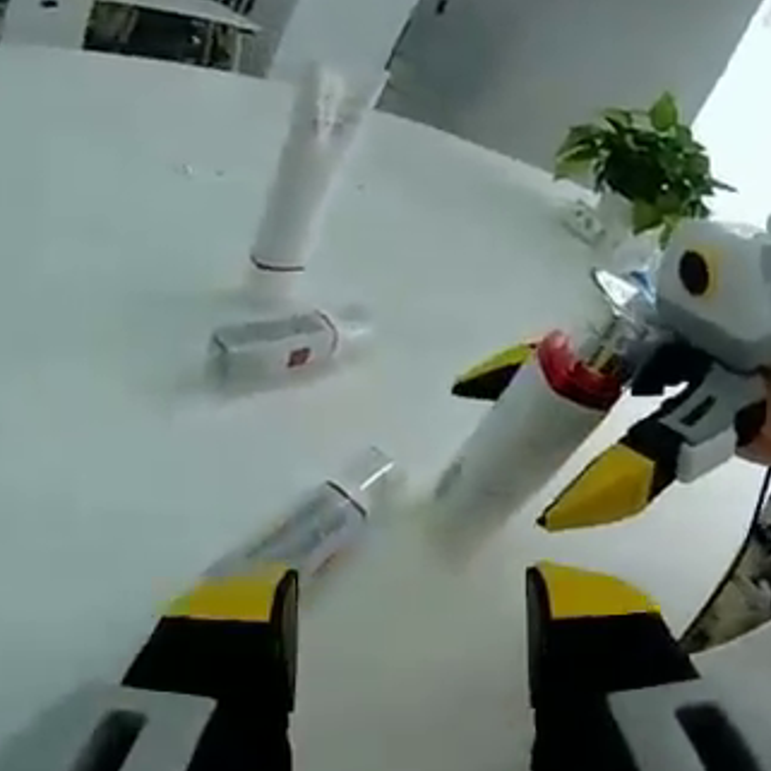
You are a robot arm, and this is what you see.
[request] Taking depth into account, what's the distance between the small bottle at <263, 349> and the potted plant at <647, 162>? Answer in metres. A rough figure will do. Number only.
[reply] 0.93
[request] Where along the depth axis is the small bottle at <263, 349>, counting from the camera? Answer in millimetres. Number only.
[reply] 295
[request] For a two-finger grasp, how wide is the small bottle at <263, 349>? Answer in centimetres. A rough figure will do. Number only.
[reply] 4
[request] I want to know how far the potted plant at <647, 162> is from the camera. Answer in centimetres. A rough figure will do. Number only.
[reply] 92
